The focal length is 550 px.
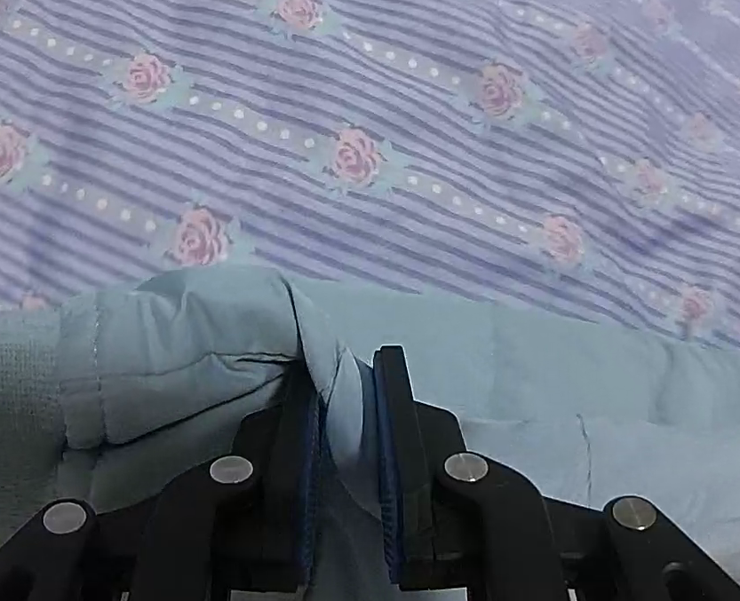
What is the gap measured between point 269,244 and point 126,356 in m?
0.09

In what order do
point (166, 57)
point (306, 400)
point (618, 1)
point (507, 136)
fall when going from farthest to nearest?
point (618, 1), point (507, 136), point (166, 57), point (306, 400)

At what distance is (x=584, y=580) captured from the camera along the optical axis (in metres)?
0.07

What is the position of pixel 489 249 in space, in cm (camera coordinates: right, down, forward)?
(4.5, -1.8, 20.2)

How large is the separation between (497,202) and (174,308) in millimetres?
137

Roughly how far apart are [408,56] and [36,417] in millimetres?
184

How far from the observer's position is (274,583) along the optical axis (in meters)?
0.07

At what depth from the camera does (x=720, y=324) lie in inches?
8.84

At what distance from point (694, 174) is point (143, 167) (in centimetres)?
24.8

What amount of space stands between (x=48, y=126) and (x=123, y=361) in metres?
0.12

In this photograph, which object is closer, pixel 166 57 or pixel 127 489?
pixel 127 489

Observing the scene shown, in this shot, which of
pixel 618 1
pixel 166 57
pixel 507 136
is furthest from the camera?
pixel 618 1

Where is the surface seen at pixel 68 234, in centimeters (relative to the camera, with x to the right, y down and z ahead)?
(-10.5, -2.0, 17.0)

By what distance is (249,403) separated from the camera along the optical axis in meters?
0.11

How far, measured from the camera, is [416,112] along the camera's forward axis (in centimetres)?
20.2

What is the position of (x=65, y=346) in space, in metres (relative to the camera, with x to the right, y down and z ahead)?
(-0.064, 0.011, 0.103)

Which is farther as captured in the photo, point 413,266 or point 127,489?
point 413,266

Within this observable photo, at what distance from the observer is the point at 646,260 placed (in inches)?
8.62

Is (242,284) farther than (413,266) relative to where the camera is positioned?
No

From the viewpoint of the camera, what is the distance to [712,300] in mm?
225

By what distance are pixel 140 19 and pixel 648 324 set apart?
24.8cm

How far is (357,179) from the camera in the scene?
0.19 metres

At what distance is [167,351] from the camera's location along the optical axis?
10.6 cm
